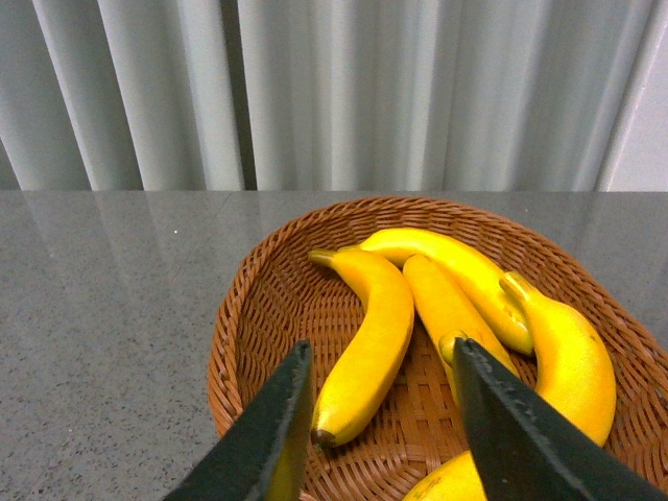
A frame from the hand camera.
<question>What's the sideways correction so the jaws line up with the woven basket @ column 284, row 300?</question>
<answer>4.9 centimeters left</answer>
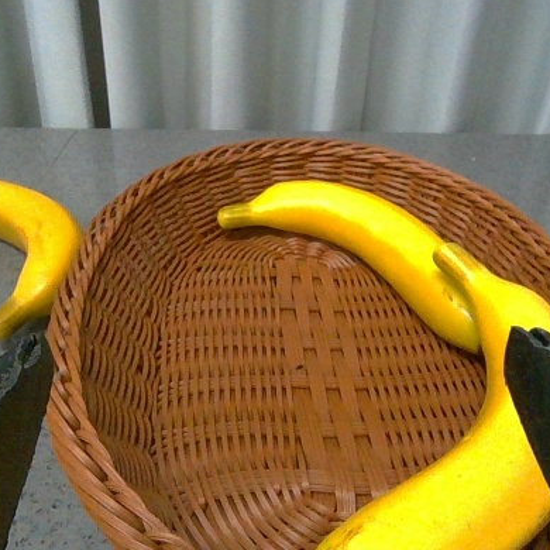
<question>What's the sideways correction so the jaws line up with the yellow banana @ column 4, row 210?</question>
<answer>15.6 centimeters left</answer>
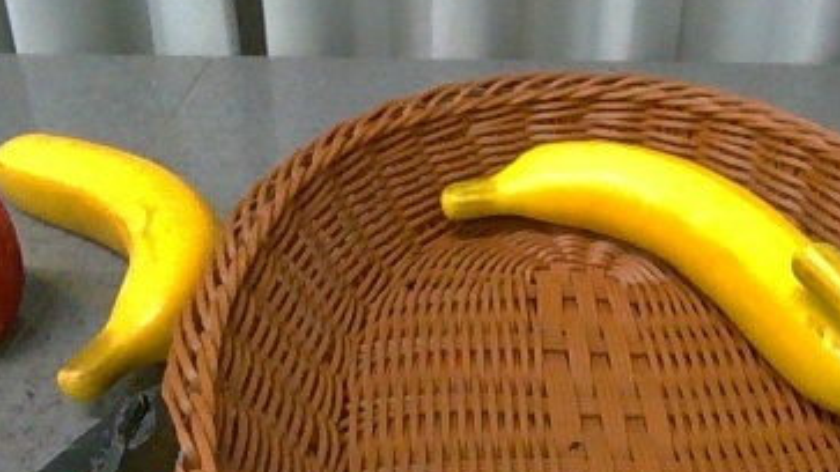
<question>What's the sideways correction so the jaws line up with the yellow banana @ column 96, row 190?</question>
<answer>15.7 centimeters left</answer>
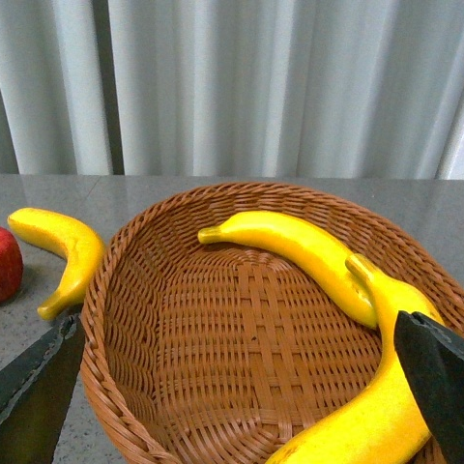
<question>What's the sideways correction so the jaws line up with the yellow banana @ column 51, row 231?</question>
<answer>15.7 centimeters left</answer>
